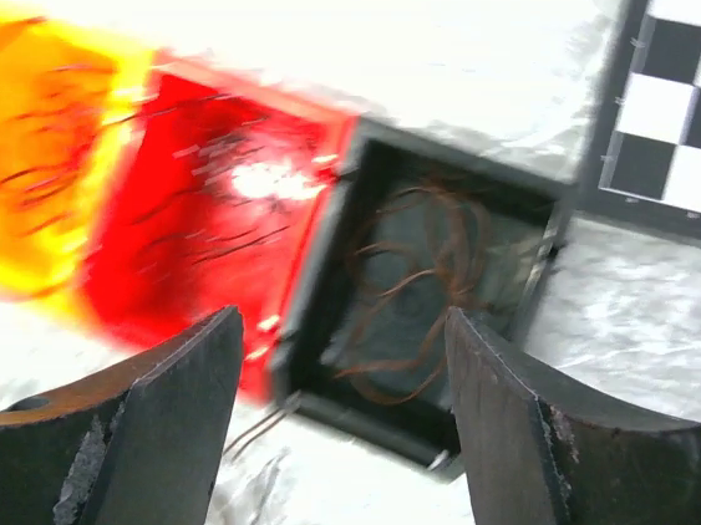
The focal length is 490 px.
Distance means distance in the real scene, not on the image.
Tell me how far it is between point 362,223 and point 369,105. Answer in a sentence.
Point 362,223 and point 369,105 sit about 0.082 meters from each other.
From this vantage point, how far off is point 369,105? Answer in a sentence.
The range from the camera to point 369,105 is 0.329 meters.
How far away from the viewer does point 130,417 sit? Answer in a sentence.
Relative to the camera, point 130,417 sits at a depth of 0.079 meters.
